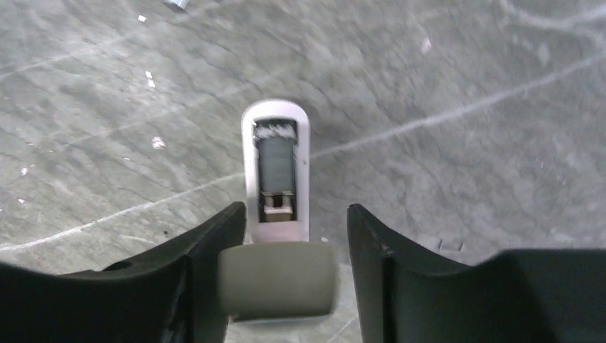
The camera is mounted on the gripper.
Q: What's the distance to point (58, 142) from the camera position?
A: 14.6 cm
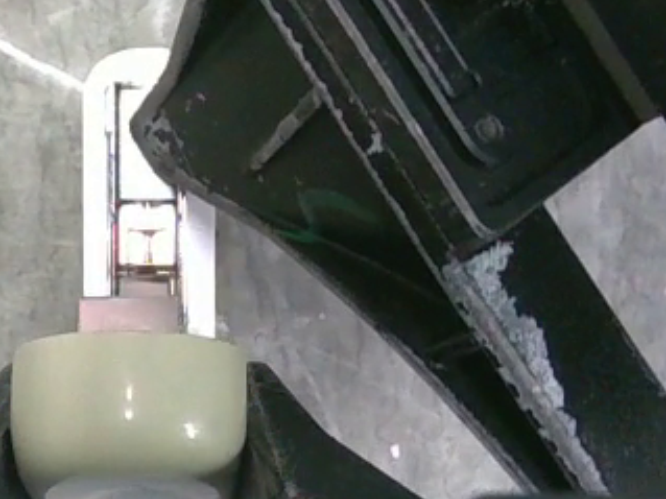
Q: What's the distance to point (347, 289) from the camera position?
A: 14.7 cm
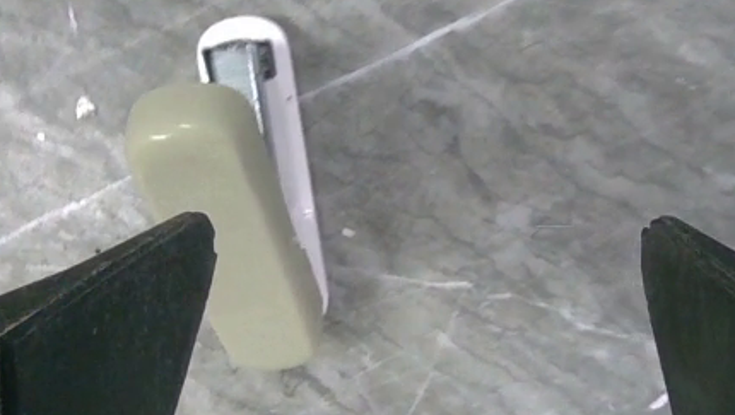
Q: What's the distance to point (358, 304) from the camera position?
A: 26.7 cm
